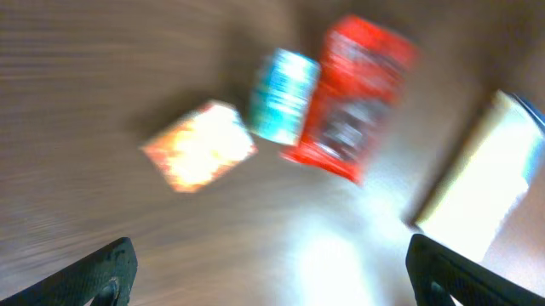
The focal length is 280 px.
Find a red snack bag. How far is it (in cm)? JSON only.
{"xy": [368, 55], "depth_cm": 27.6}
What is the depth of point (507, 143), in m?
0.415
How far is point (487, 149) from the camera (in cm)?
40.4
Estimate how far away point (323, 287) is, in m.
0.361
